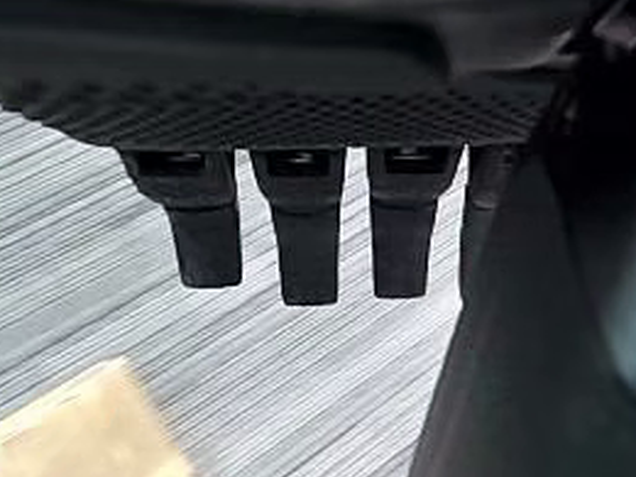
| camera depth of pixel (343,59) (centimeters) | 6.8 |
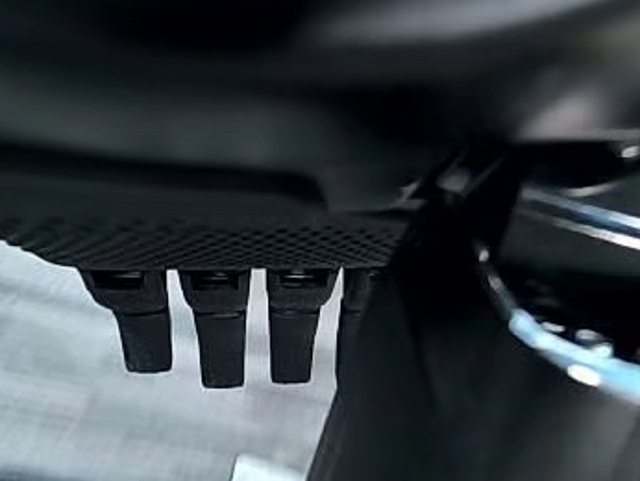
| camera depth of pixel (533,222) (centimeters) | 6.3 |
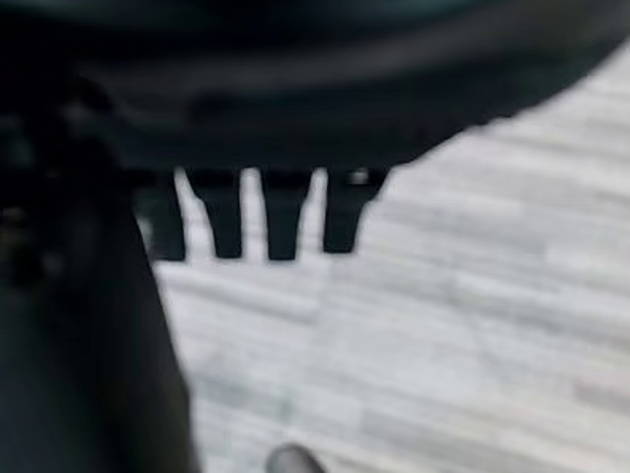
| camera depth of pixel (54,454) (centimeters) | 7.0 |
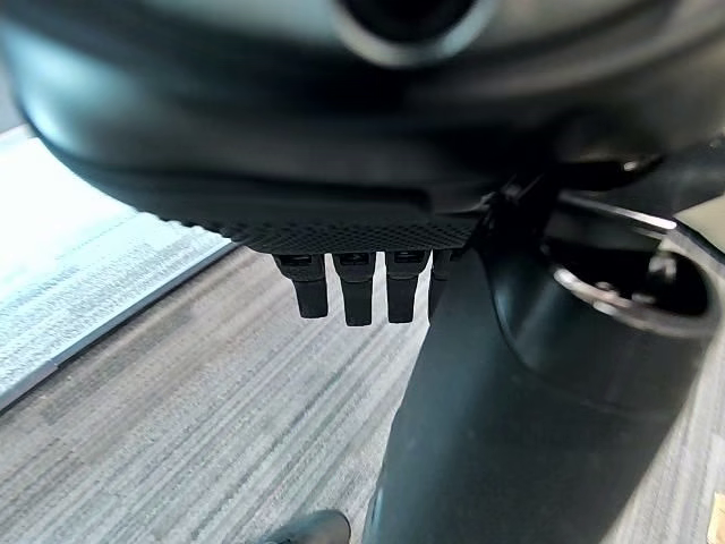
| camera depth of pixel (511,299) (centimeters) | 6.2 |
